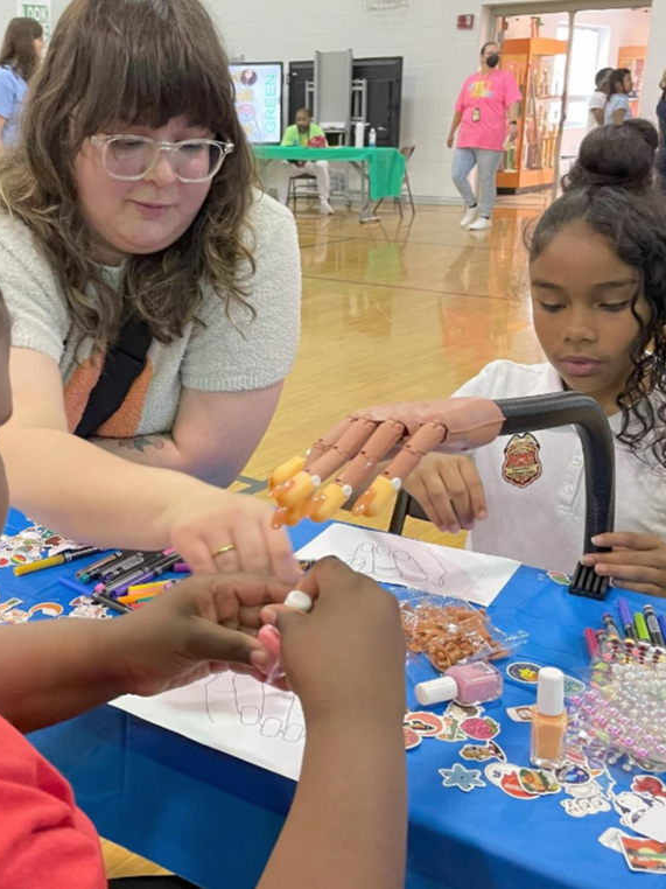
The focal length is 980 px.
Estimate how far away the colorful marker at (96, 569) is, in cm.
124.7
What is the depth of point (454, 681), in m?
0.98
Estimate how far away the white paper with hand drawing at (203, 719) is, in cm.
95.4
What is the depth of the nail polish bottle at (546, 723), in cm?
88.6
